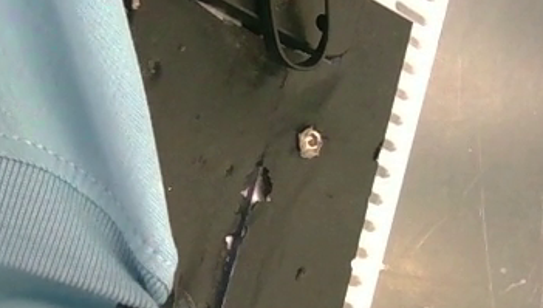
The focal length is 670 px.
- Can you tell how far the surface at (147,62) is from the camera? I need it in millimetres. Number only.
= 216
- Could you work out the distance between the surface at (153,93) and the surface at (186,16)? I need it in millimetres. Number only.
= 29
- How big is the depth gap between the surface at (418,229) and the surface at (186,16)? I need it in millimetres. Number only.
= 57
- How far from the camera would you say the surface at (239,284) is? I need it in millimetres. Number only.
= 230
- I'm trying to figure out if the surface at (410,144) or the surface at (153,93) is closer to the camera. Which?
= surface at (153,93)
